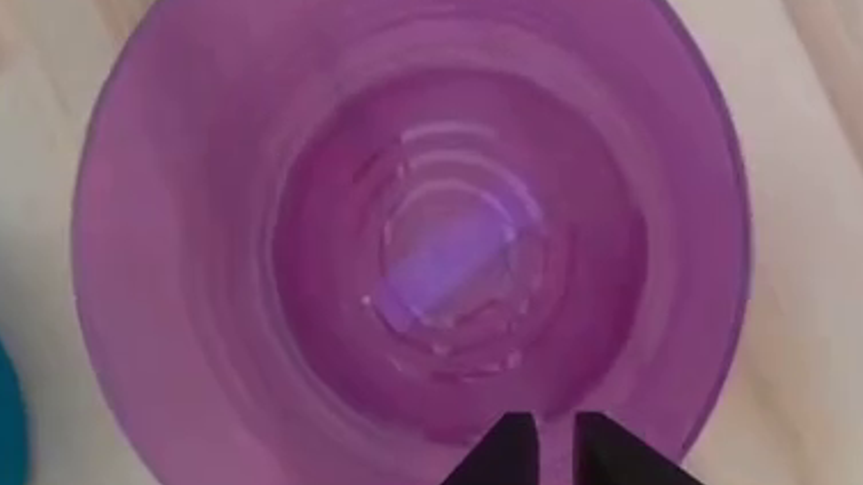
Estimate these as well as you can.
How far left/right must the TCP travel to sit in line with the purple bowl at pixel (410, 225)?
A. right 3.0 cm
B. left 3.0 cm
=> B
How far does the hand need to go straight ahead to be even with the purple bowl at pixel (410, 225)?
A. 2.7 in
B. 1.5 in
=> A
